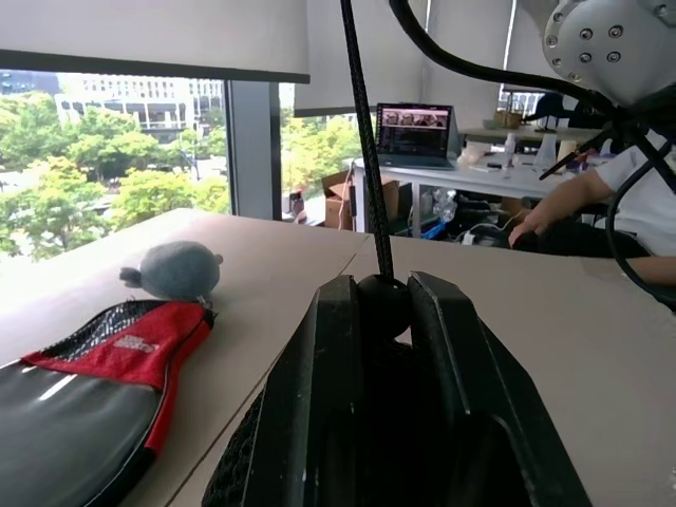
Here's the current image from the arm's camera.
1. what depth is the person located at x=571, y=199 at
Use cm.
93.2
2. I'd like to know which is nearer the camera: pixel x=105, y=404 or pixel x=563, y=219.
pixel x=105, y=404
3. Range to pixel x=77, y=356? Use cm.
32.6
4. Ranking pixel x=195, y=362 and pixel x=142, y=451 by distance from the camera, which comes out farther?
pixel x=195, y=362
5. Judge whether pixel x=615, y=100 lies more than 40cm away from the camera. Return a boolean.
False
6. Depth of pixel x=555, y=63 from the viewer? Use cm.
22.6
